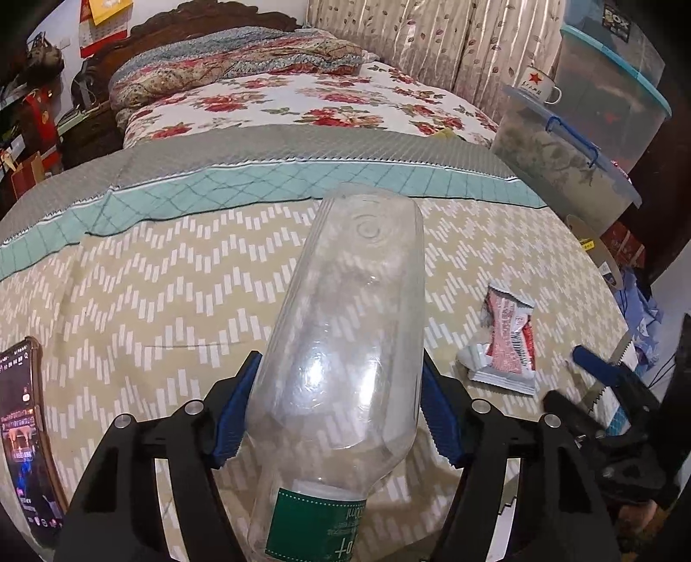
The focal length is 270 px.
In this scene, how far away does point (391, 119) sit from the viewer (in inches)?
25.27

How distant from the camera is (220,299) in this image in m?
0.16

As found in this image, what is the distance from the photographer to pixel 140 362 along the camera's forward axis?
0.12 metres

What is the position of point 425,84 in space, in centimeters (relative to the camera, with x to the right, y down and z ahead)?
(50.1, -118.9, 113.0)

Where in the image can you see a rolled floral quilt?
(233,56)

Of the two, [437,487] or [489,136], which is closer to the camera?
[437,487]

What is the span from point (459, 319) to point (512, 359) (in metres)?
0.06

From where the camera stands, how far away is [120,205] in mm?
195

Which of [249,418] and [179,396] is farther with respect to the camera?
[179,396]

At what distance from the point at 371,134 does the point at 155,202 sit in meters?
0.35

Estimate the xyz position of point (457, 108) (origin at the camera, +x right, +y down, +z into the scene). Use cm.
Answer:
(53.5, -82.5, 90.4)

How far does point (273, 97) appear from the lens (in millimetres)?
678

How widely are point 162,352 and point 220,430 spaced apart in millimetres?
96

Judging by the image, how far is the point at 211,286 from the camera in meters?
0.16

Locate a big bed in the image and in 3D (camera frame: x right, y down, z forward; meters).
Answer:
(266, 270), at (-0.050, -0.014, 0.180)

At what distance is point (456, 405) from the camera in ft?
0.24

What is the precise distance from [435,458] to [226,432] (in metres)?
0.12

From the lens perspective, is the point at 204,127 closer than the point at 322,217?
No

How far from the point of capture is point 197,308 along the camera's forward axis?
15.3 centimetres
